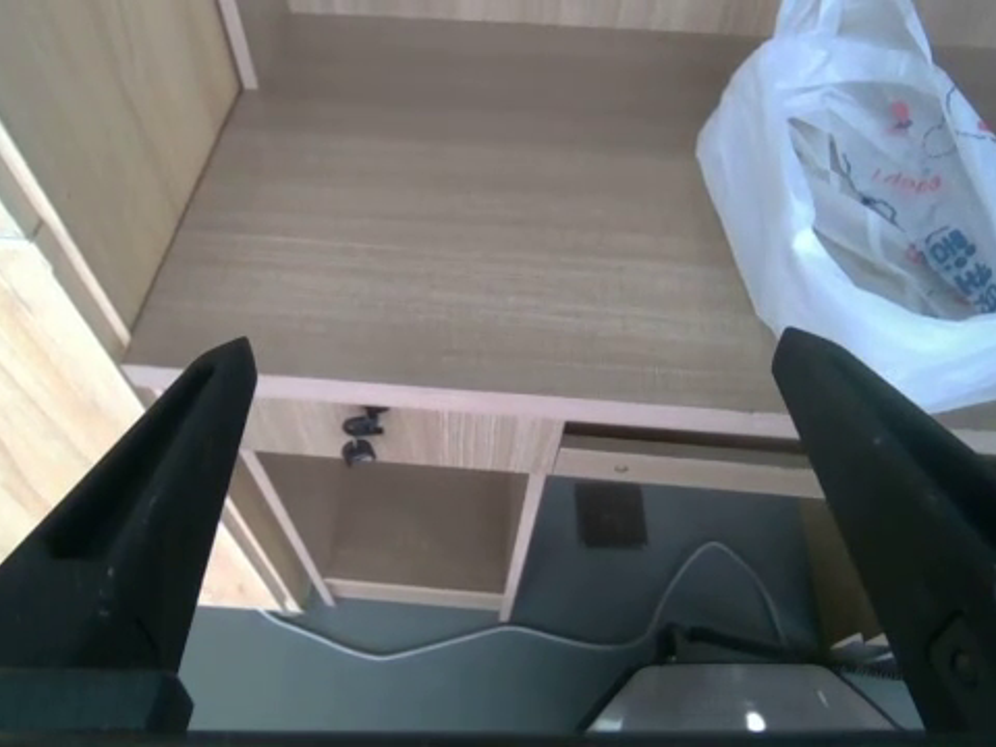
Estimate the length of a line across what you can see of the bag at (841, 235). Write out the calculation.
Physical span ≈ 20.7 cm
Opposite edges: (752, 299), (989, 131)
Apparent span = √((989 − 752)² + (299 − 131)²) = 291 px
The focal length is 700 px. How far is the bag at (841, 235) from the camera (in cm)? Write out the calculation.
Distance from the camera = focal length × physical span ÷ apparent span = 700 × 20.7 ÷ 291 = 49.8 cm
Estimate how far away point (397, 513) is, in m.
1.02
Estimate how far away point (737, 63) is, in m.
0.68
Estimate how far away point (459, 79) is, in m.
0.66
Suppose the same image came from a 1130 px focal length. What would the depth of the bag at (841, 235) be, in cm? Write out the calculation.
Distance from the camera = focal length × physical span ÷ apparent span = 1130 × 20.7 ÷ 291 = 80.4 cm
